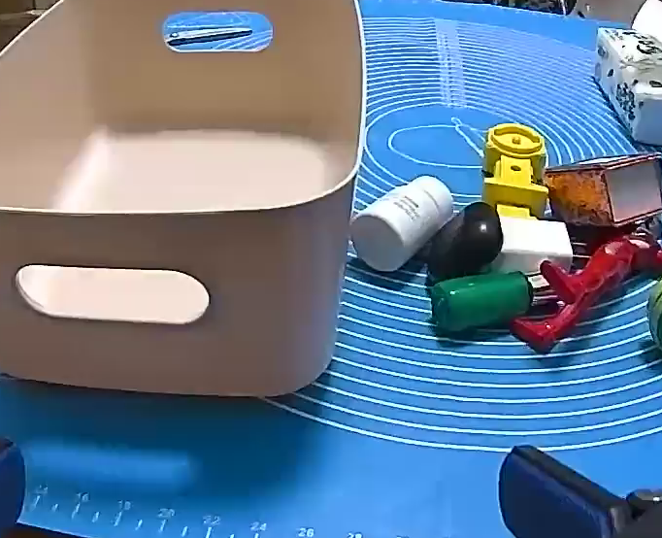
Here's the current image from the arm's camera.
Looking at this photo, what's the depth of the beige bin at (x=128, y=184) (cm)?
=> Around 48.1 centimetres.
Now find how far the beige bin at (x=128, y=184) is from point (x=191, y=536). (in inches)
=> Somewhere around 10.8 inches.
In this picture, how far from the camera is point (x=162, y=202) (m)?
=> About 0.467 metres from the camera.
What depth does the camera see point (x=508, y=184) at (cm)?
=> Roughly 45.4 centimetres from the viewpoint.
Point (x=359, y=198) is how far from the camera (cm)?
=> About 47.9 centimetres.
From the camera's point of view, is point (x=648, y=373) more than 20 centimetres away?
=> yes
